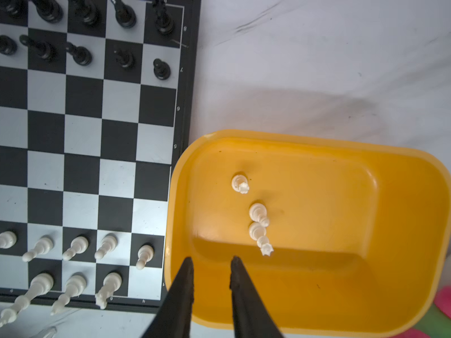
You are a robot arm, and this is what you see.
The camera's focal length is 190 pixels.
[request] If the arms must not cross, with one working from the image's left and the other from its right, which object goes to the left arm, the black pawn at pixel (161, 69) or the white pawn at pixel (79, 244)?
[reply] the white pawn
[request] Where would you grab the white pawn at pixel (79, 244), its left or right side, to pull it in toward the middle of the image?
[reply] right
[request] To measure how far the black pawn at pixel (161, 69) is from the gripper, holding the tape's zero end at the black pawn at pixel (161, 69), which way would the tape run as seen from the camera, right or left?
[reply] right
